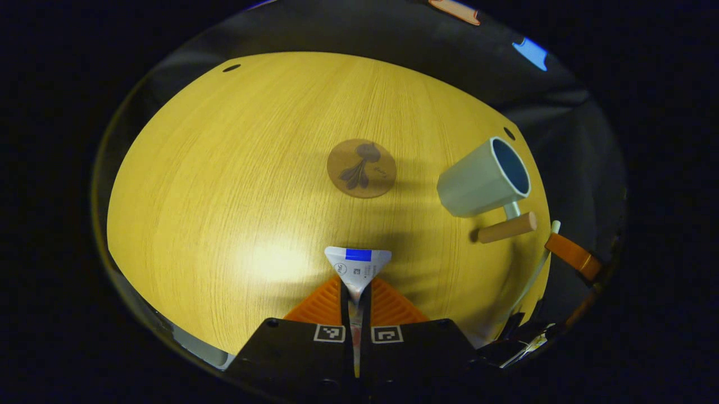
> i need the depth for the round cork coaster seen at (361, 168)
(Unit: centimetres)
19.8 centimeters
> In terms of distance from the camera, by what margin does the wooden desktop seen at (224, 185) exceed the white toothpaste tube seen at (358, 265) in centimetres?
3.0 centimeters
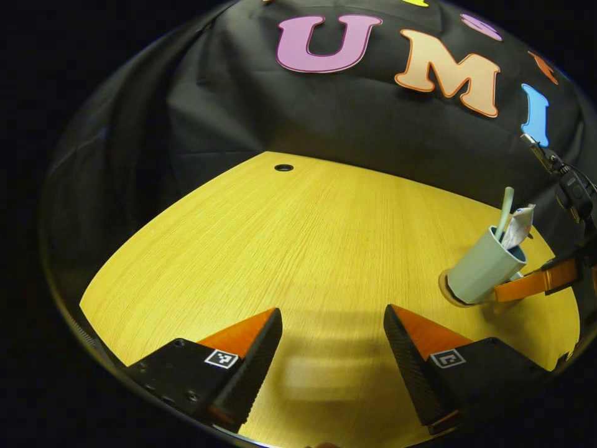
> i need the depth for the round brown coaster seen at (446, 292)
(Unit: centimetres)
20.6 centimeters
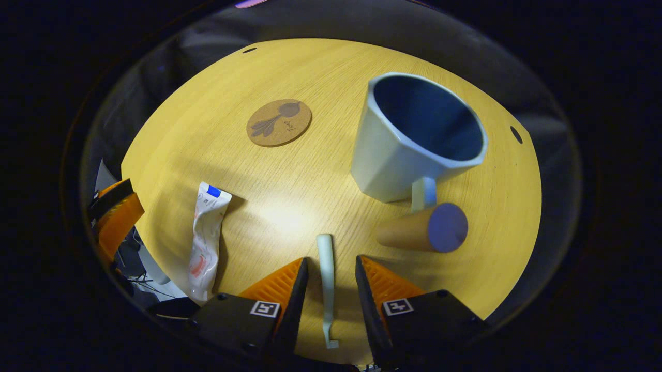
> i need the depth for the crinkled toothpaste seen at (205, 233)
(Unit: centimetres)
11.9 centimeters
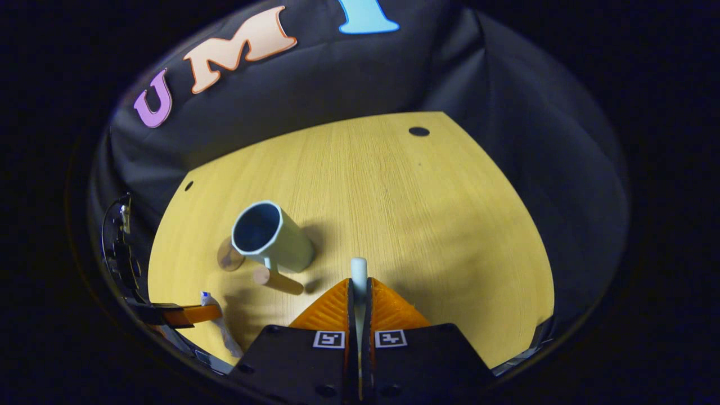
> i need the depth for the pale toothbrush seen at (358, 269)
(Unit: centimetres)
13.5 centimeters
